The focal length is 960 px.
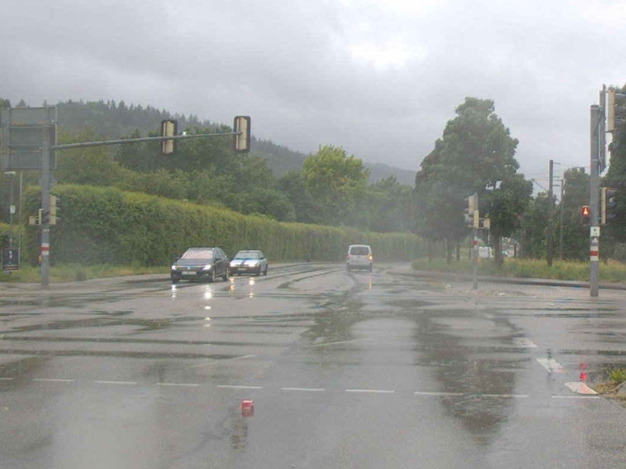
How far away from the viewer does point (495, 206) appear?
171ft

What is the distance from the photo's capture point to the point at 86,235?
164 ft

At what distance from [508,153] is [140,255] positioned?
20.8m

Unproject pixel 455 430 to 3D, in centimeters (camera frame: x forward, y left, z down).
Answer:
(790, -118, 155)

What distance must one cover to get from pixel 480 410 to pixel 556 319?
11173 mm

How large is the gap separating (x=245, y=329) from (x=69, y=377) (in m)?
6.40

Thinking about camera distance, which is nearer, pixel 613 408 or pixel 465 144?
pixel 613 408

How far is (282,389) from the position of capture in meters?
10.1

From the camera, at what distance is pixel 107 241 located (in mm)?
50925

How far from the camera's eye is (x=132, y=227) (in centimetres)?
5257

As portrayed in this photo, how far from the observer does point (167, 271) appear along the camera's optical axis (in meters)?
51.7

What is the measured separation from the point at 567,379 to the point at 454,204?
141 ft

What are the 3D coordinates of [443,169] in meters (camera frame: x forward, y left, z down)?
(52.75, -7.18, -3.41)

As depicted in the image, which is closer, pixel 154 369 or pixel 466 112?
pixel 154 369

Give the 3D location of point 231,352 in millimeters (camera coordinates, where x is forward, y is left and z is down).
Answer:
(14052, 1164, 1612)

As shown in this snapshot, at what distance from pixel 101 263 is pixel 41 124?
25.9 feet

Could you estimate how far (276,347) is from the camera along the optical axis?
46.8 ft

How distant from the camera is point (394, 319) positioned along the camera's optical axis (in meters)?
19.7

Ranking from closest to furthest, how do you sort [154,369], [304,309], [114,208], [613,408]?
[613,408], [154,369], [304,309], [114,208]

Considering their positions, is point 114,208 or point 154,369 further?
point 114,208

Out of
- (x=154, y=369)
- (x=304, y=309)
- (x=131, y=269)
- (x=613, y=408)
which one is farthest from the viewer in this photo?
(x=131, y=269)

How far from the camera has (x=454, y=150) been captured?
5320cm

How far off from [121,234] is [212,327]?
114ft
